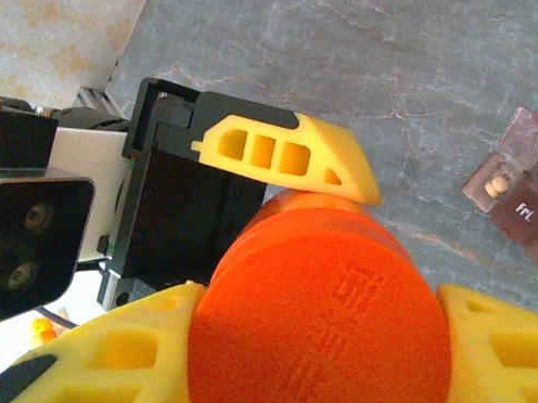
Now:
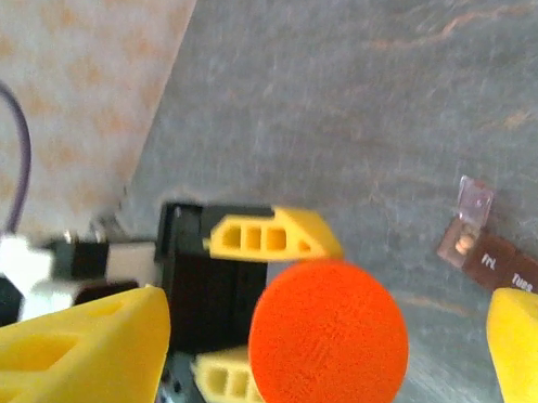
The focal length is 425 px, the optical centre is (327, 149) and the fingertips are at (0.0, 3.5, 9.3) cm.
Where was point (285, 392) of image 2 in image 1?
out of view
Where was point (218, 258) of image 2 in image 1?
[209, 164]
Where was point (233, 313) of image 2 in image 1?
[217, 233]
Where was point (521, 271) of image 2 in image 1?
out of view
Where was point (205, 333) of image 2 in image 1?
[170, 257]
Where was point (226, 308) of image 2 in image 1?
[207, 226]
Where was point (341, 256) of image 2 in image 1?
[376, 201]
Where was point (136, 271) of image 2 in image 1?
[93, 165]
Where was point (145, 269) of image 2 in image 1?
[108, 164]
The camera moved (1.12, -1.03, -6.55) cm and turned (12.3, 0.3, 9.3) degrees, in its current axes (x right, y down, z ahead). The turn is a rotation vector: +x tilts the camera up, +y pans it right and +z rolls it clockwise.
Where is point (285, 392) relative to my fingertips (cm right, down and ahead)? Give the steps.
Match in image 1: out of view, so can't triangulate
Estimated depth ≈ 12.5 cm
Right of the camera = (x − centre x) × depth ÷ focal length = (285 − 327) × 12.5 ÷ 425 = -1.2 cm
Down from the camera = (y − centre y) × depth ÷ focal length = (392 − 149) × 12.5 ÷ 425 = 7.1 cm
Offset = (right, down, depth) − fingertips = (-1.2, 7.1, 12.5) − (0.0, 3.5, 9.3) = (-1.2, 3.6, 3.2) cm
Between the fingers? no
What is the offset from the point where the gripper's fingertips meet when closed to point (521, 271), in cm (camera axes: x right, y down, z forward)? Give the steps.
Match in image 1: out of view, so can't triangulate
Estimated depth ≈ 31.4 cm
Right of the camera = (x − centre x) × depth ÷ focal length = (521 − 327) × 31.4 ÷ 425 = 14.3 cm
Down from the camera = (y − centre y) × depth ÷ focal length = (271 − 149) × 31.4 ÷ 425 = 9.0 cm
Offset = (right, down, depth) − fingertips = (14.3, 9.0, 31.4) − (0.0, 3.5, 9.3) = (14.3, 5.5, 22.1) cm
Between the fingers? no
